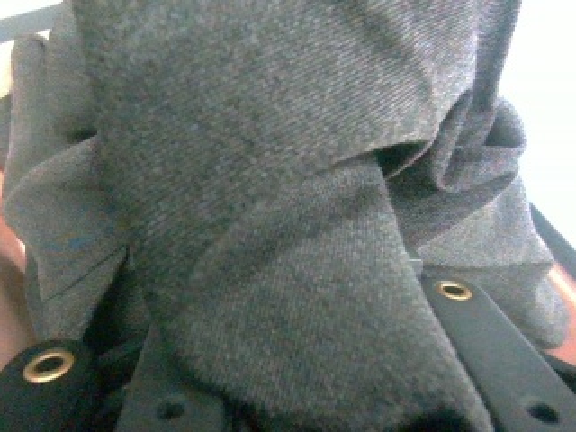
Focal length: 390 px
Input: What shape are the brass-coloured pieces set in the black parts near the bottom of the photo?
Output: They are round rings with a hole in the middle.
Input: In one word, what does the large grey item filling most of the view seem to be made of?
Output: Fabric
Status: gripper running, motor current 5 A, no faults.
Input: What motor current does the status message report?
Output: 5 A
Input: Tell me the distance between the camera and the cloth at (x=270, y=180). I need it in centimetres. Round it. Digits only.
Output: 6
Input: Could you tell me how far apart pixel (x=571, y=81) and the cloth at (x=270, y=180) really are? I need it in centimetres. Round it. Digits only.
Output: 36
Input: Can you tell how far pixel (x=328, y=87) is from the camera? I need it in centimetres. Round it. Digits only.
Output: 6
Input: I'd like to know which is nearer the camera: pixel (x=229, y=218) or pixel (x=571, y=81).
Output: pixel (x=229, y=218)
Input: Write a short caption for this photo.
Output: Close-up of folded grey cloth
